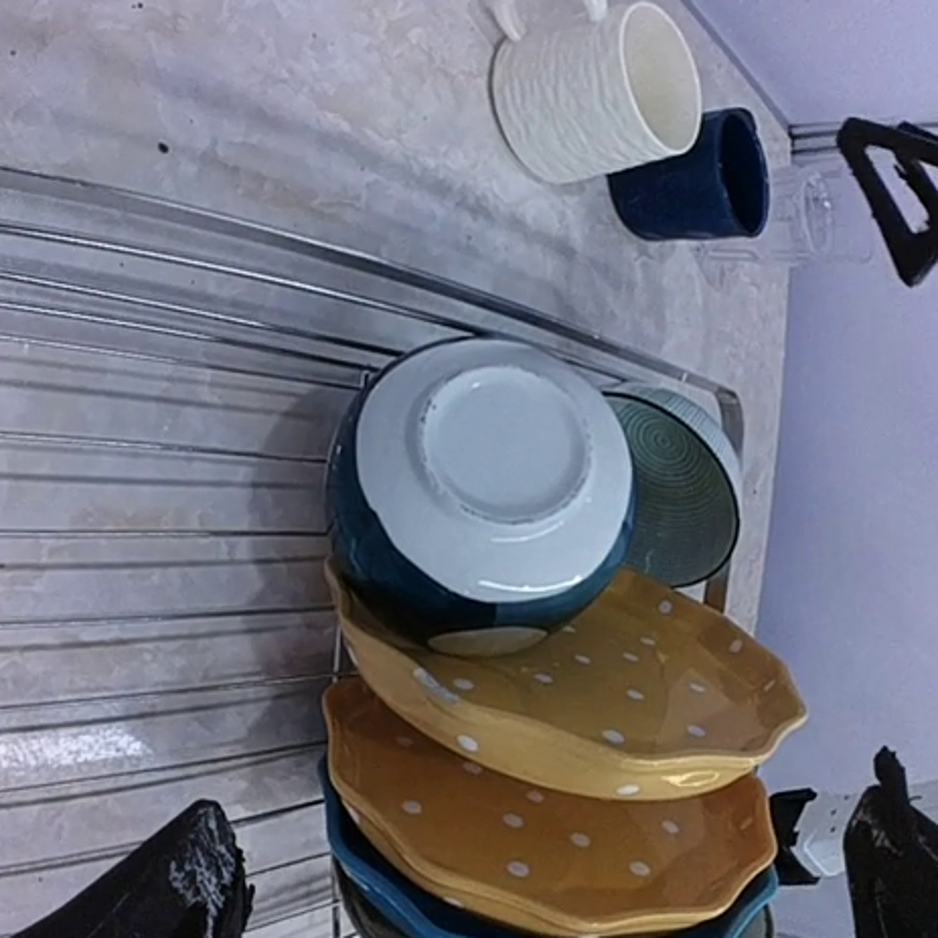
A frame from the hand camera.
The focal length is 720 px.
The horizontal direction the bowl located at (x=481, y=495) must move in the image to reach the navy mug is right.
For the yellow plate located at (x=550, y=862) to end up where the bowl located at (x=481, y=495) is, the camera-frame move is 2.2 centimetres left, 13.1 centimetres up and 1.9 centimetres back.
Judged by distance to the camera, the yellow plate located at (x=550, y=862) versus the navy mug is closer.
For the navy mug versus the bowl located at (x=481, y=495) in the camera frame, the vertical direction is up.
